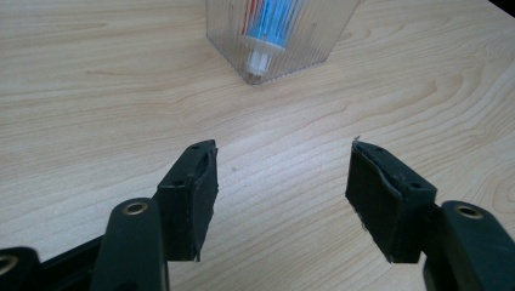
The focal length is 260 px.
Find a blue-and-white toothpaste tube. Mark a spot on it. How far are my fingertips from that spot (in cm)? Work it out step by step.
Where the fingertips would meet: pixel (280, 163), depth: about 11.4 cm
Blue-and-white toothpaste tube: pixel (271, 16), depth: about 17.6 cm
Ahead = object depth - fingertip depth = 17.6 - 11.4 = 6.2 cm
Right of the fingertips: about 0.0 cm
Down from the fingertips: about -9.4 cm
Total distance = sqrt(ahead^2 + right^2 + down^2) = sqrt(6.2^2 + 0.0^2 + (-9.4)^2) = 11.3 cm
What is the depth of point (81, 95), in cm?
18.6
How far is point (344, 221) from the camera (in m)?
0.17
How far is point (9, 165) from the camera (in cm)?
15.0
